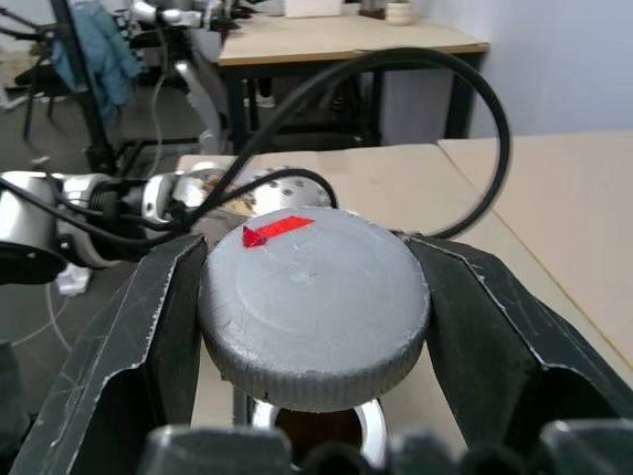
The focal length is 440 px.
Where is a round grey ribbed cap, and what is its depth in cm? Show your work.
Pixel: (315, 315)
Edge pixels: (199, 309), (429, 309)
Span in pixels = 429 − 199 = 230 px
Real span ≈ 4.4 cm
Distance = focal length × real span ÷ span in pixels = 440 × 4.4 ÷ 230 = 8.4 cm
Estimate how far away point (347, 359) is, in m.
0.07
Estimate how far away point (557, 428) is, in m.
0.06
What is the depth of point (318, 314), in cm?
8.1
